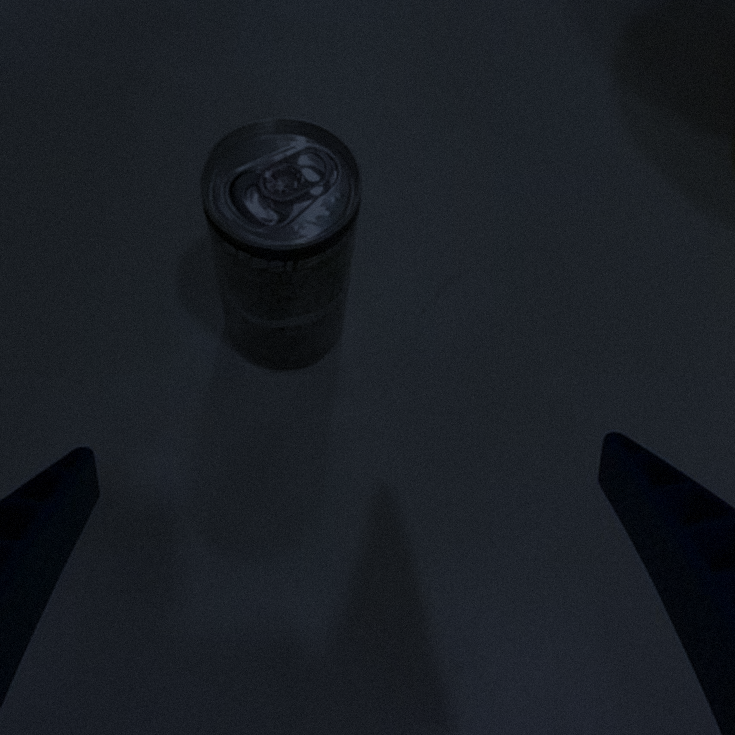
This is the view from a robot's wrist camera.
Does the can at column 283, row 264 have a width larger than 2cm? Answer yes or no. Yes
